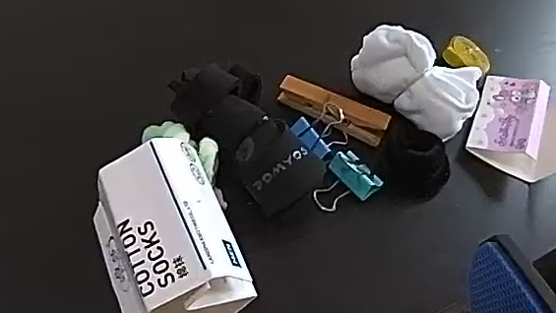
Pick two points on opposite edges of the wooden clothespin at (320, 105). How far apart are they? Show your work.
Actual size ≈ 6.0 cm
Opposite edges: (279, 87), (383, 132)
Apparent size = sqrt((383 - 279)^2 + (132 - 87)^2) = 113 px
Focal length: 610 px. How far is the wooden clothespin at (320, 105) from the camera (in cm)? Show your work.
Depth = focal length * actual size / apparent size = 610 * 6.0 / 113 = 32.4 cm
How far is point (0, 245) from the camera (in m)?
0.258
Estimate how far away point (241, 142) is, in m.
0.282
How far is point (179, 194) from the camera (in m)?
0.224
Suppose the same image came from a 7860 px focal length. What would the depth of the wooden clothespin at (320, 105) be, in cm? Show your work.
Depth = focal length * actual size / apparent size = 7860 * 6.0 / 113 = 417.3 cm
